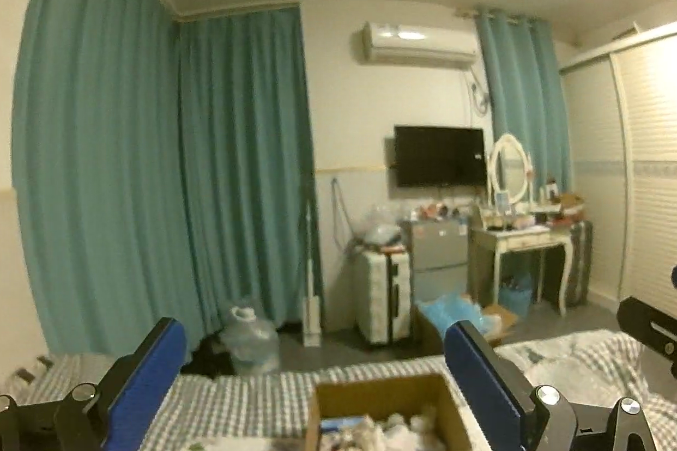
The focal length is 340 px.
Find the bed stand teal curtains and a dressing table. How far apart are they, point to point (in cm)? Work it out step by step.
Bed stand teal curtains: at (206, 190), depth ~ 224.8 cm
Dressing table: at (527, 245), depth ~ 194.0 cm
Difference in the image plane ~ 221.5 cm
Depth difference = 224.8 - 194.0 = 30.8 cm
Distance = sqrt(difference in the image plane**2 + depth difference**2) = sqrt(221.5**2 + 30.8**2) = 223.6 cm
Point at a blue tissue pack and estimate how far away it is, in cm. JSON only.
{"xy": [343, 425], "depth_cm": 45.9}
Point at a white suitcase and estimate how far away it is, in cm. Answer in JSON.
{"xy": [382, 296], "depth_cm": 194.3}
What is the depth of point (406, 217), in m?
2.086
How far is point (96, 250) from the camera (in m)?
1.102
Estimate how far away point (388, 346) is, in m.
2.061
